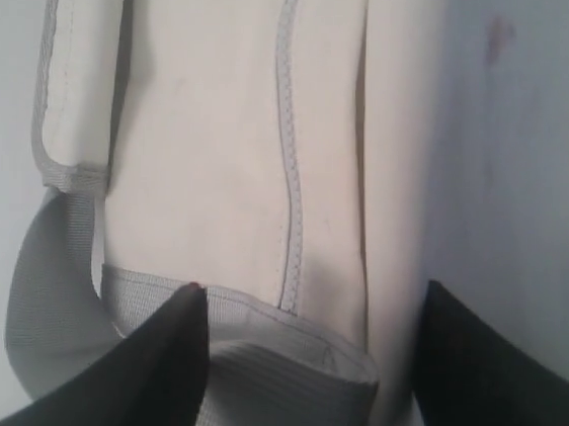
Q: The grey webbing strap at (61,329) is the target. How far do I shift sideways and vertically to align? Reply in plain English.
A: For the TCP to aim directly at the grey webbing strap at (61,329), the required in-plane correction is 6.9 cm to the left and 1.7 cm down.
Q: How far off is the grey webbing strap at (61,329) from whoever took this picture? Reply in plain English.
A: The camera depth at the grey webbing strap at (61,329) is 14.2 cm.
